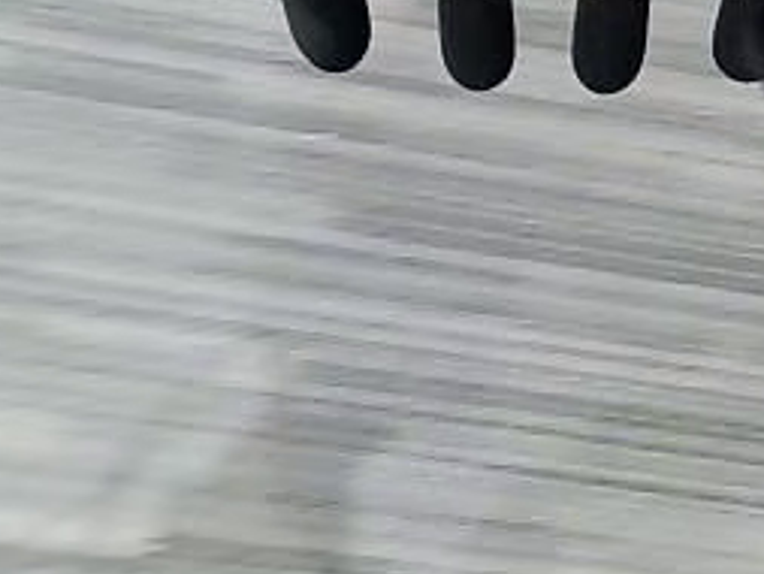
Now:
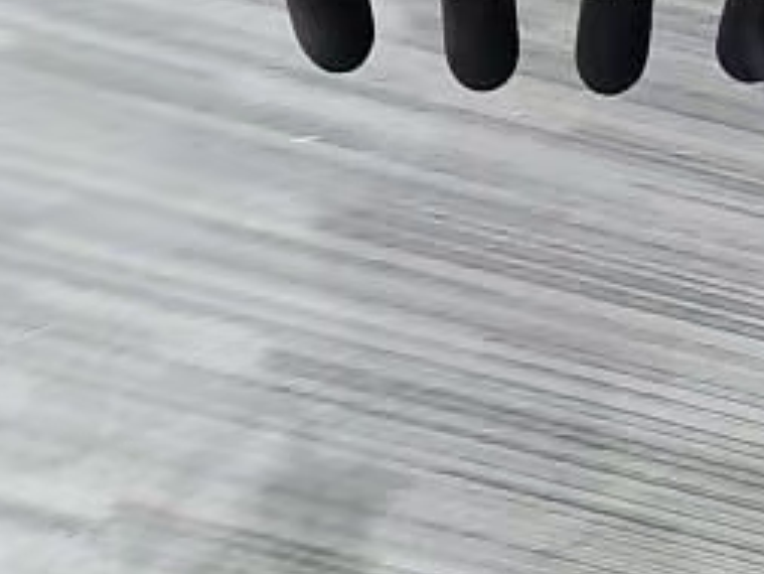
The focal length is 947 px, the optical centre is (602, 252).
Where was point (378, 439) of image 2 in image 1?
[423, 442]
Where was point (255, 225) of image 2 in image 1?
[273, 232]
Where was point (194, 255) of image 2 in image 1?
[215, 269]
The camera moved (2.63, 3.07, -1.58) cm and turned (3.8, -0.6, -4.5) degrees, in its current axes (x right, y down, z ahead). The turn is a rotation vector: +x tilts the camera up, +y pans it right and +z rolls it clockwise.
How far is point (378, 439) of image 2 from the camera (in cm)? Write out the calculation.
Match in image 1: (423, 442)
Lens distortion: small
Corrected for the turn = (423, 442) rotated by (-3.8, 0.6, 4.5) degrees = (414, 493)
Shift in y = 493 - 439 = 54 px
Pixels from centre = 493 - 252 = 241 px
Depth = (focal length * move down - pixels from centre * move ahead) / shift = (947 * 3.07 - 241 * (-1.58)) / 54 = (2907.29 - (-380.78)) / 54 = 3288.07 / 54 = 60.9 cm
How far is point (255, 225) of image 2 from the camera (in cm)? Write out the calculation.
Match in image 1: (273, 232)
Lens distortion: small
Corrected for the turn = (273, 232) rotated by (-3.8, 0.6, 4.5) degrees = (284, 269)
Shift in y = 269 - 225 = 44 px
Pixels from centre = 269 - 252 = 17 px
Depth = (focal length * move down - pixels from centre * move ahead) / shift = (947 * 3.07 - 17 * (-1.58)) / 44 = (2907.29 - (-26.86)) / 44 = 2934.15 / 44 = 66.7 cm
